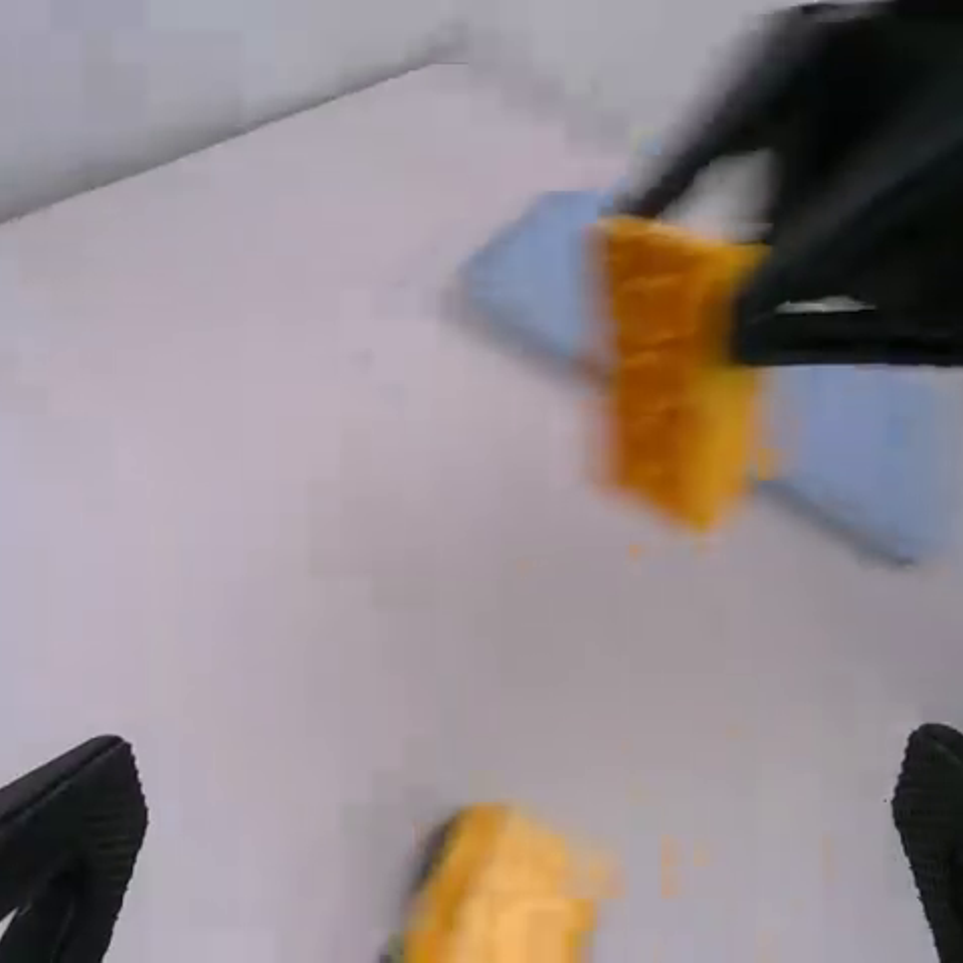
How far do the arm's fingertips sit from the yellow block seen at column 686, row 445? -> 7.9 cm.
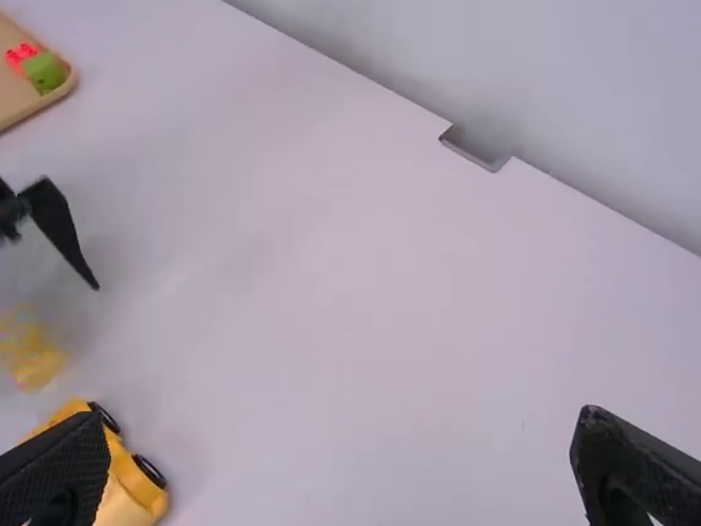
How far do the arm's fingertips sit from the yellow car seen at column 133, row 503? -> 22.4 cm.
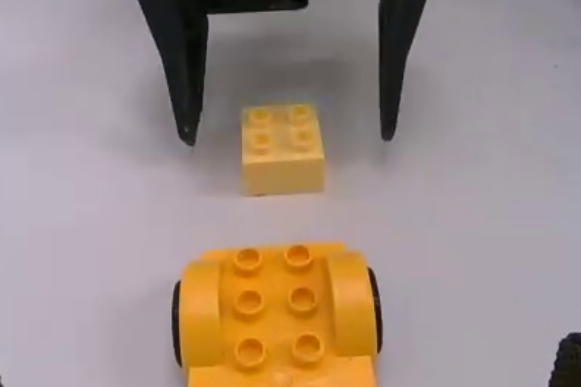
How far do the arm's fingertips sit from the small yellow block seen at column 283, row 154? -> 13.5 cm.
